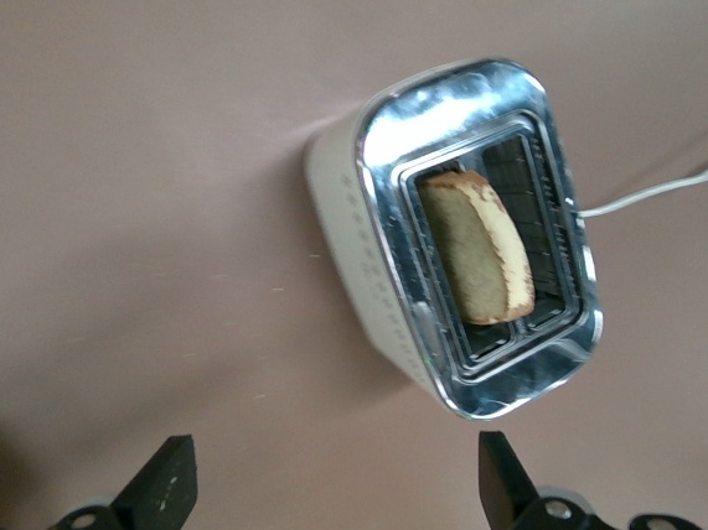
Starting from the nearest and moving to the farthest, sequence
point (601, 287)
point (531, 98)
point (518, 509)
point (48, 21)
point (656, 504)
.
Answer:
point (518, 509)
point (531, 98)
point (48, 21)
point (601, 287)
point (656, 504)

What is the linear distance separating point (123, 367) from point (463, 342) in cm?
30.7

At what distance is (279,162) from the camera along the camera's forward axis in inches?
17.88

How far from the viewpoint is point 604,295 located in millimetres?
590

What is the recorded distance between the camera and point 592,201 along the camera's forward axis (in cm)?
56.5

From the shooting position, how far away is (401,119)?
29.6 centimetres

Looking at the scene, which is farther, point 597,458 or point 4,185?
point 597,458

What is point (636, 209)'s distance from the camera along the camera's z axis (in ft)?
1.924

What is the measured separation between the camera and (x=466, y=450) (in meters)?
0.559

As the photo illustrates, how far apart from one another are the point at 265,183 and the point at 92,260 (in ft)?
0.539

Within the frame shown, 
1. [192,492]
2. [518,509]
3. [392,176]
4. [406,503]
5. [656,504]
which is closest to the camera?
[518,509]

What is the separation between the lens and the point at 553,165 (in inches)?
13.12

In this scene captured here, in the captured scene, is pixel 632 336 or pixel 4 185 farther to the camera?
pixel 632 336

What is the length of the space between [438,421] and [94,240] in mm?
397

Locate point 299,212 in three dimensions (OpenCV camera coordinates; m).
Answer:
(-0.052, -0.051, 0.465)

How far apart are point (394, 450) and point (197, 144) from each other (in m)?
0.378

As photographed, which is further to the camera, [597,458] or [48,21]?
[597,458]

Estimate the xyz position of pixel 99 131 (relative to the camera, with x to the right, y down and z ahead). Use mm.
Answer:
(-214, -112, 409)

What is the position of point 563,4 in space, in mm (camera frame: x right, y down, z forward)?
(232, -289, 519)

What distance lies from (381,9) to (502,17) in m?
0.137

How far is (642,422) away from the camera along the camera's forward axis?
0.639 metres

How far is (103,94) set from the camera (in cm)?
40.6

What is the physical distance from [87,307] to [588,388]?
576mm
